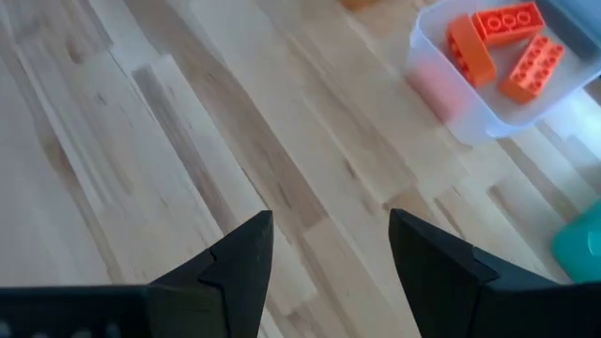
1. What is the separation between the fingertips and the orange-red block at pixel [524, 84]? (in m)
0.286
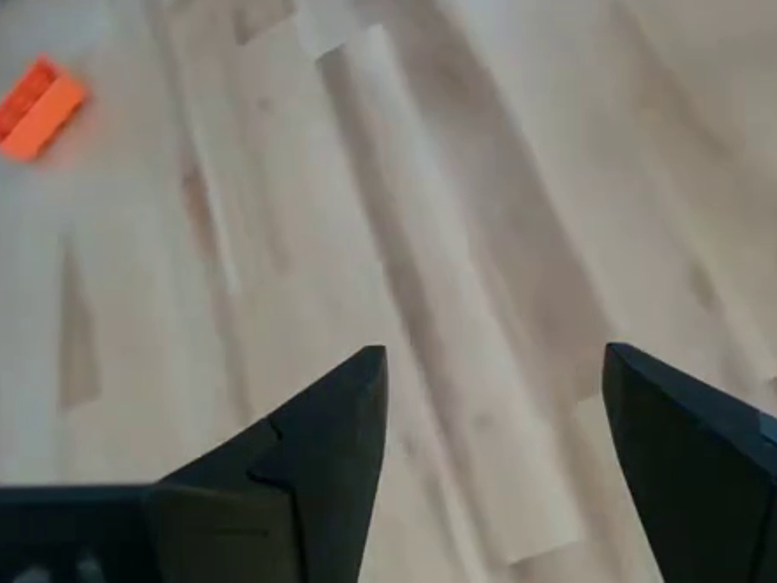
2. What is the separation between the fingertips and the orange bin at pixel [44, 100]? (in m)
0.391
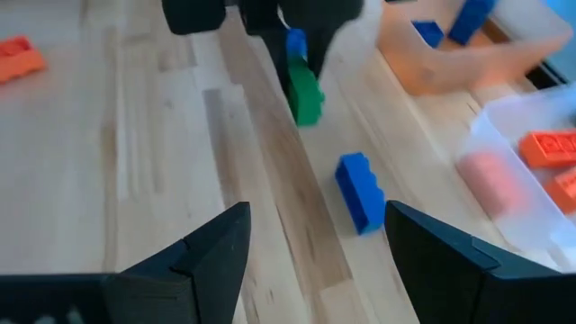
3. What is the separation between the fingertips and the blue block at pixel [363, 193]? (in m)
0.138
